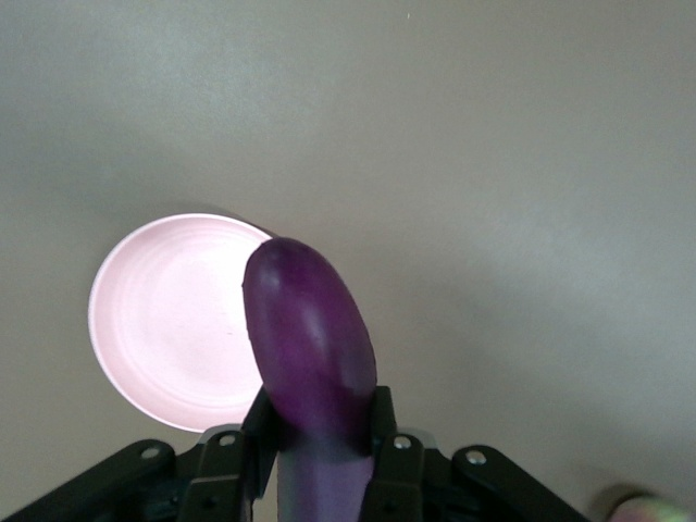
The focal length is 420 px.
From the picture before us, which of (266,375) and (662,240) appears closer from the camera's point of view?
(266,375)

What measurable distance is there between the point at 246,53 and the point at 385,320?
0.825ft

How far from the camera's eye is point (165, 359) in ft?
1.24

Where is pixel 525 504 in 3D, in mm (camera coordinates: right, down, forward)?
(38, 52, 91)

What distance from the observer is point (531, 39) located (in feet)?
1.10

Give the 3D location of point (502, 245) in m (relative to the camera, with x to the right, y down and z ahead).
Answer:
(0.134, -0.018, 0.373)

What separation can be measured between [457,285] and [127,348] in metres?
0.30

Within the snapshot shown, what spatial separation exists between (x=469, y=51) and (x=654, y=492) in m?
0.48

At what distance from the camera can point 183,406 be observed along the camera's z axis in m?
0.38

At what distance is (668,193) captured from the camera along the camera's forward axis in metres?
0.37

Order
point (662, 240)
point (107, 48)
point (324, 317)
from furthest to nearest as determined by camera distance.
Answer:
point (662, 240)
point (107, 48)
point (324, 317)

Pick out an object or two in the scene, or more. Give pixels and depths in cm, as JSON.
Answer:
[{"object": "pink plate", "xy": [163, 325], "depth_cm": 37.2}, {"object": "eggplant", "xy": [311, 348], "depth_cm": 12.3}]

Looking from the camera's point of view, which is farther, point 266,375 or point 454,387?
point 454,387

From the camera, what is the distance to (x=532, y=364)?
1.312ft

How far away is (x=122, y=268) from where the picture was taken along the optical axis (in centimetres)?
34.7

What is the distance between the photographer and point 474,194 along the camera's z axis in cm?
36.2

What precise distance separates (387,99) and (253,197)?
0.14 metres

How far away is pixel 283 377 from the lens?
12.9 centimetres
